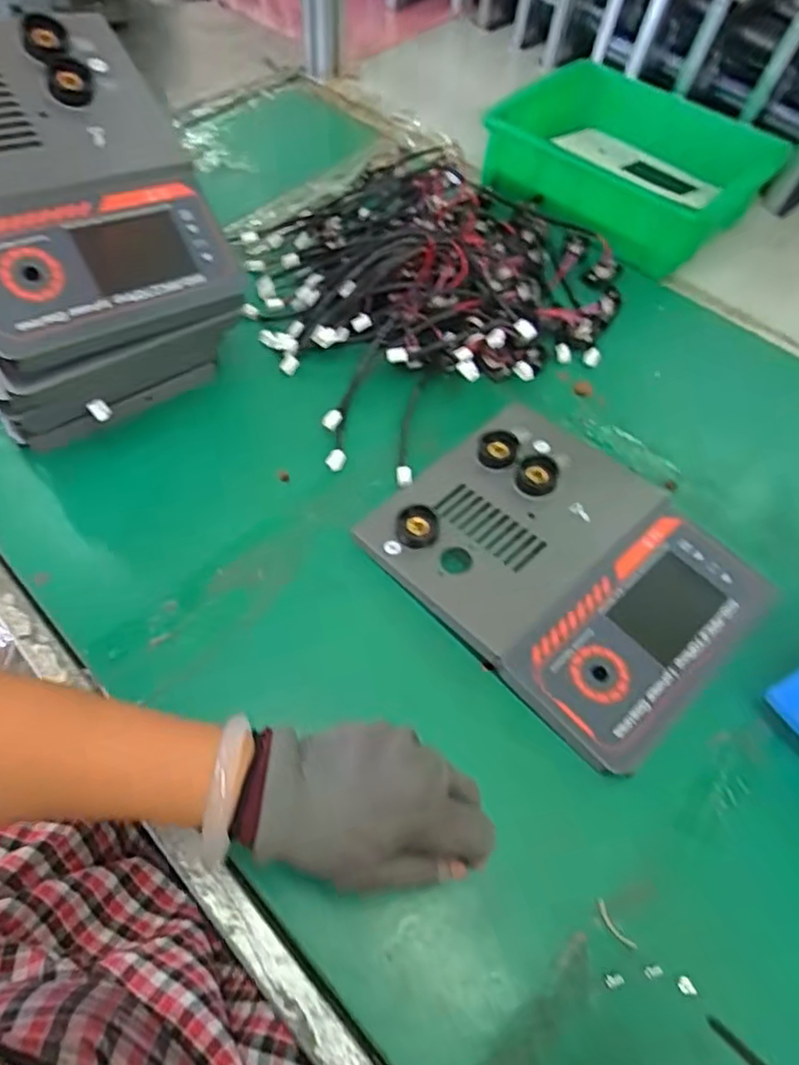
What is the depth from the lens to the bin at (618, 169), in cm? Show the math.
Edge pixels: (494, 104), (739, 217)
True span across the line of sight ≈ 27.3 cm
Span in pixels = √((739 - 494)² + (217 - 104)²) = 270 px
Focal length ≈ 650 px
Distance from the camera = focal length × true span / span in pixels = 650 × 27.3 / 270 = 65.7 cm
